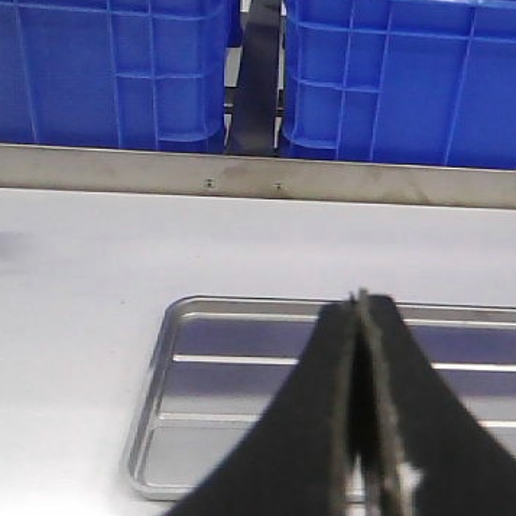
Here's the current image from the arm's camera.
### Fingertips: closer than 70 millimeters to the empty grey tray at column 376, row 398?
yes

